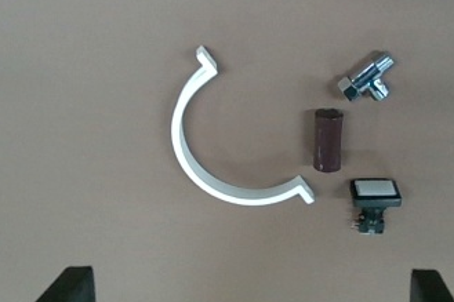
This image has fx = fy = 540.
To carry something from the white curved clip over to the metal fitting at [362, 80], which direction in the camera image does the arm travel, left or right? -> right
If I put my fingers on the right side of the metal fitting, from the camera's view, are they between the metal fitting and the white curved clip? -> no
